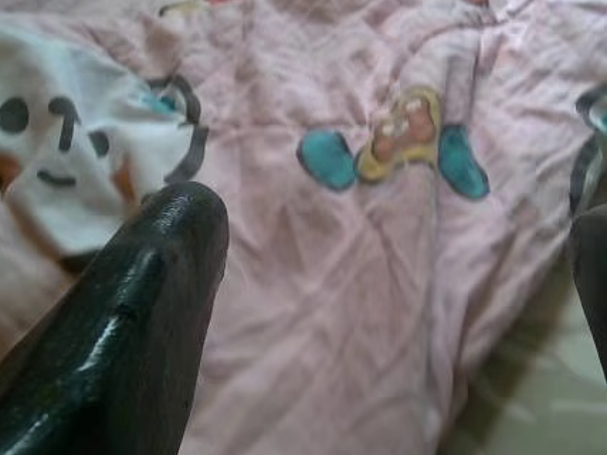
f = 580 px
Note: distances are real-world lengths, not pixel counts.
The distance separating point 92,223 and point 519,360 is roughly 224 millimetres.
Seen from the camera, point 417,109 lies at a depth of 313 millimetres.
The photo places point 92,223 at a depth of 292 millimetres.
